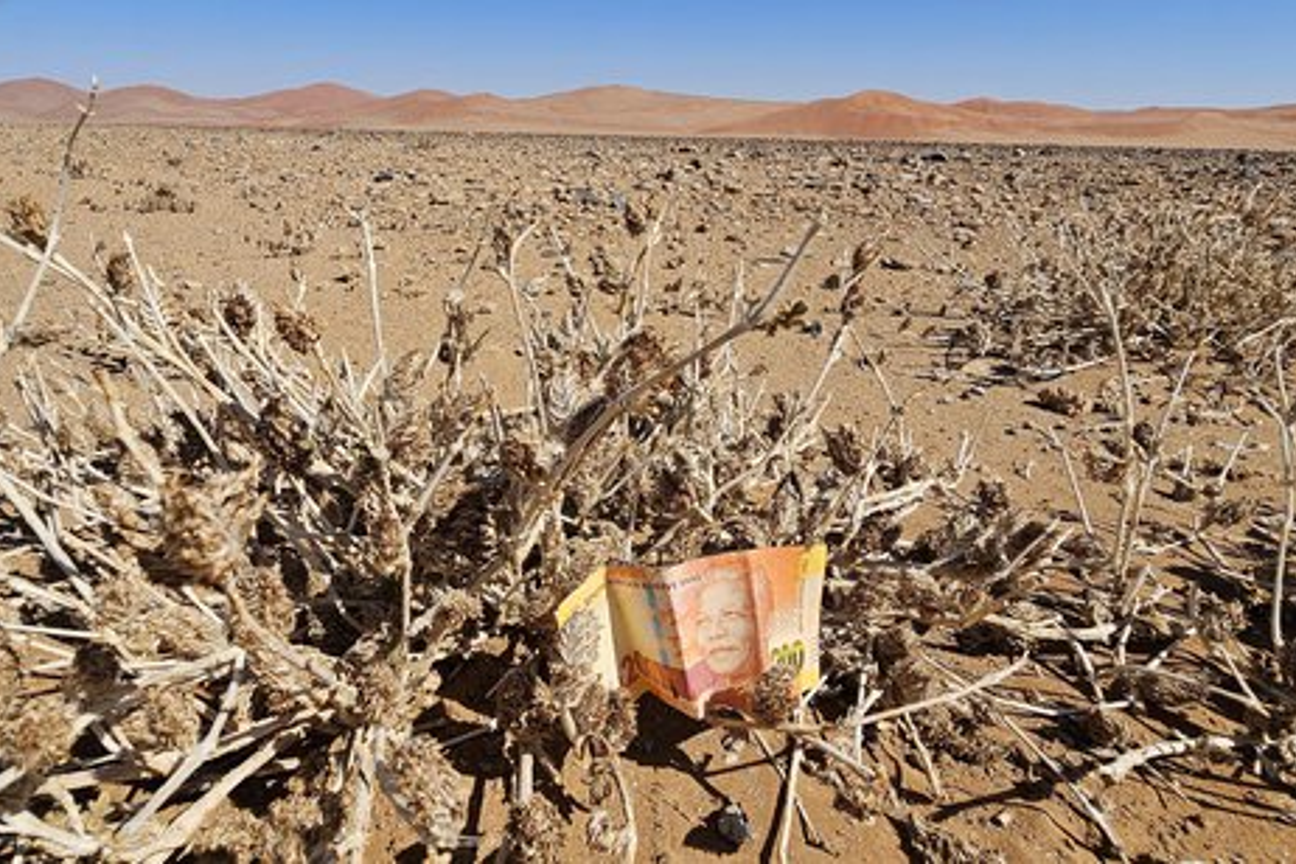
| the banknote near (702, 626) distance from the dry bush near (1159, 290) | 1084 mm. |
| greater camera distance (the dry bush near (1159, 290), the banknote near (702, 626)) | The dry bush. |
